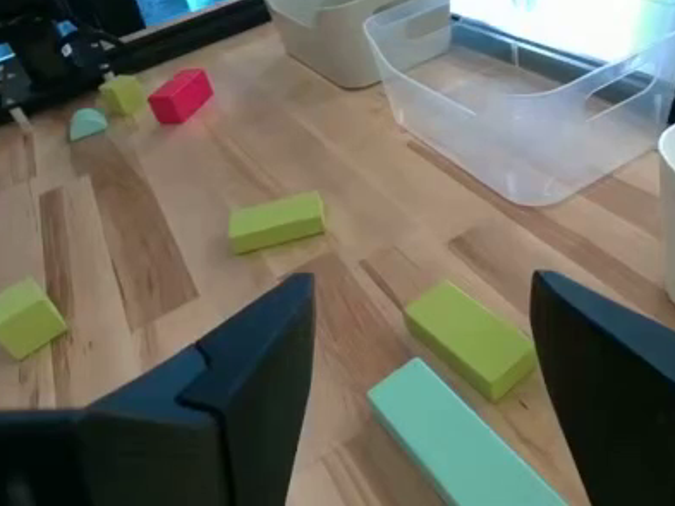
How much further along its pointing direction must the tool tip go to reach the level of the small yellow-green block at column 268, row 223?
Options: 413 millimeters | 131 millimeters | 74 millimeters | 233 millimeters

233 millimeters

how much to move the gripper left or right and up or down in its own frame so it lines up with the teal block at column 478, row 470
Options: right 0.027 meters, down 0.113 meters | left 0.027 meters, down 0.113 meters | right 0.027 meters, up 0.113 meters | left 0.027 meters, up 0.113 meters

right 0.027 meters, down 0.113 meters

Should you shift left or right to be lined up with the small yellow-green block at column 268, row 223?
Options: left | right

left

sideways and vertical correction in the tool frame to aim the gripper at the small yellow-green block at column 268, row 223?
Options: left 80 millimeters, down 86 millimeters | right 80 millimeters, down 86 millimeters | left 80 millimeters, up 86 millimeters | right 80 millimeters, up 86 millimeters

left 80 millimeters, down 86 millimeters

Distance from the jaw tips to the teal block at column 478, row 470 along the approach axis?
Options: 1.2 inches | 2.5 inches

2.5 inches

